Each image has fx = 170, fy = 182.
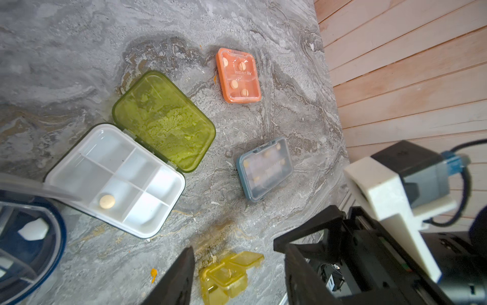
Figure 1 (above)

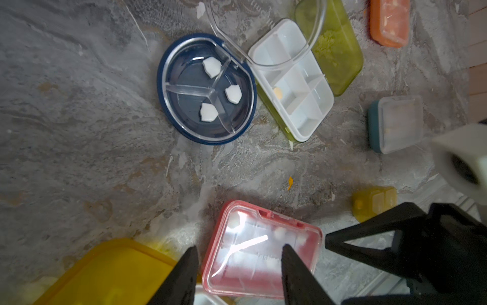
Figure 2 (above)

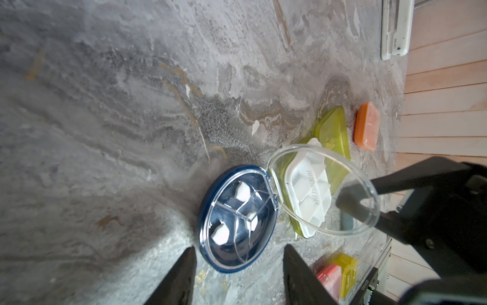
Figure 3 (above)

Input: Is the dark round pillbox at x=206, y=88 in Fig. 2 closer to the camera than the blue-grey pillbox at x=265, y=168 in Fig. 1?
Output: Yes
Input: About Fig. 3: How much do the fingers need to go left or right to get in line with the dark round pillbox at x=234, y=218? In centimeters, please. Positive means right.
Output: -0.3
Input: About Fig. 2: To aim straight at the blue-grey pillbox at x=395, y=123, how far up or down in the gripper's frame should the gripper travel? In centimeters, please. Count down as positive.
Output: -2.3
